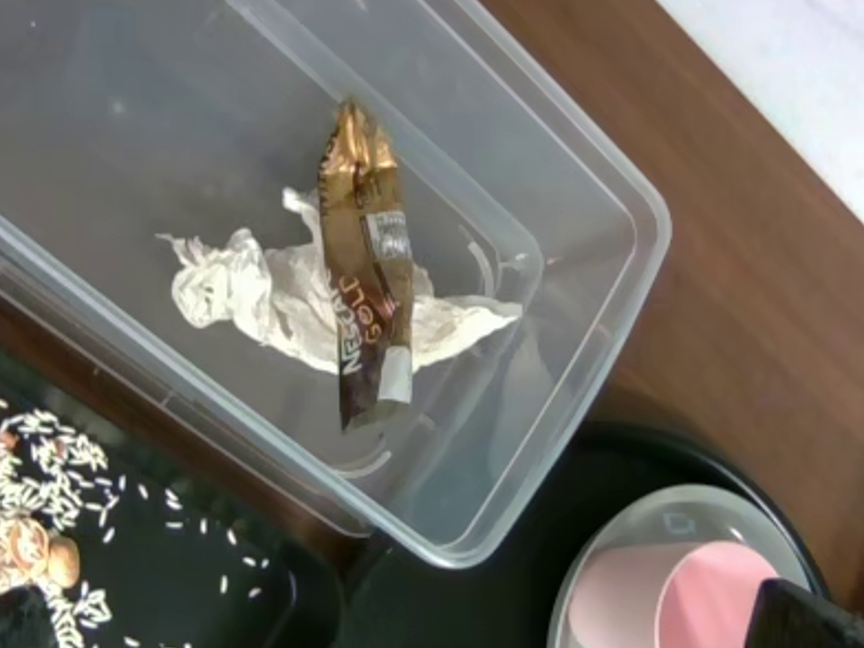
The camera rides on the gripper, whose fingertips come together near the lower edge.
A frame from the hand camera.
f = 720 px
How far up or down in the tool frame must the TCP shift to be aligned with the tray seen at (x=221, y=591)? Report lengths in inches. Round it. 6 down
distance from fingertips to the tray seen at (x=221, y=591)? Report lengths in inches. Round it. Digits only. 9
